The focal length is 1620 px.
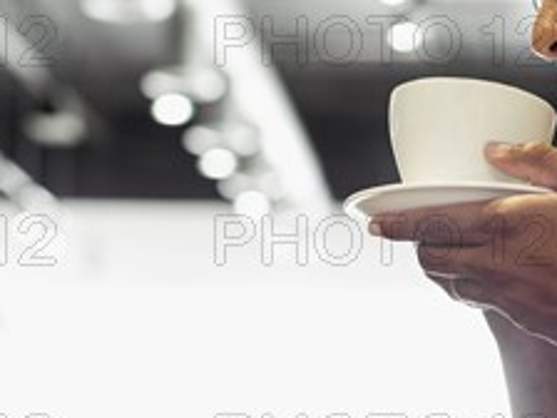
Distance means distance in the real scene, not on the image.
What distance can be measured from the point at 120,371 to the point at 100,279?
2.24ft

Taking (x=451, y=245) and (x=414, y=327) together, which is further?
(x=414, y=327)

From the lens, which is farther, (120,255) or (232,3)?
(120,255)

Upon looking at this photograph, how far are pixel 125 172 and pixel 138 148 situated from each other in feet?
0.65

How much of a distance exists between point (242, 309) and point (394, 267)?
116 cm

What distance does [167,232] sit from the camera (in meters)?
11.8

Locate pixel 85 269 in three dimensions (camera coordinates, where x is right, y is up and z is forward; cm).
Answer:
(-136, -44, 1175)

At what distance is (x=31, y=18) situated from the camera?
985cm

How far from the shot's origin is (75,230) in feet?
38.6

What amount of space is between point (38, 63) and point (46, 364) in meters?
6.14

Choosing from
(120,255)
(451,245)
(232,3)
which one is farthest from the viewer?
(120,255)

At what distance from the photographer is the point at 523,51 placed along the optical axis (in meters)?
10.0

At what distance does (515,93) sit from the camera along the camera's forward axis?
1378 mm

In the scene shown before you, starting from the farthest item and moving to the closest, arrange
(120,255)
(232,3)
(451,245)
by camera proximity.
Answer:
(120,255) > (232,3) > (451,245)

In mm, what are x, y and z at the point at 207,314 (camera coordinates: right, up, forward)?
(-510, -766, 11861)

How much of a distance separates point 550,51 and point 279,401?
10.4 meters

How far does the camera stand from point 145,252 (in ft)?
38.6

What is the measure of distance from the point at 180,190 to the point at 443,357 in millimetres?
2226

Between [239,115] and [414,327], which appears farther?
[414,327]

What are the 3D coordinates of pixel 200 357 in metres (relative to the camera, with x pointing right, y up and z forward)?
(-0.56, -1.06, 11.77)

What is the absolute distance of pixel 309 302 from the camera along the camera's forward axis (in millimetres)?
11879

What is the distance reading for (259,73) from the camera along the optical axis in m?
9.03

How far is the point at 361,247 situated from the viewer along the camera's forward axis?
11.8 m
